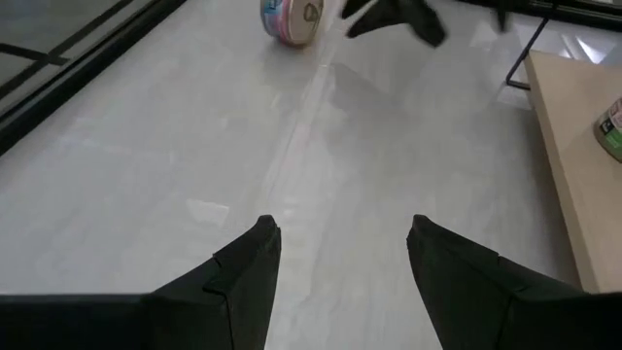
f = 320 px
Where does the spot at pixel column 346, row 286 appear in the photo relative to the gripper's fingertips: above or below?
Below.

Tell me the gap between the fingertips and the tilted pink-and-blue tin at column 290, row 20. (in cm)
33.4 centimeters.

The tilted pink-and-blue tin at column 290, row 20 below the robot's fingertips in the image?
No.

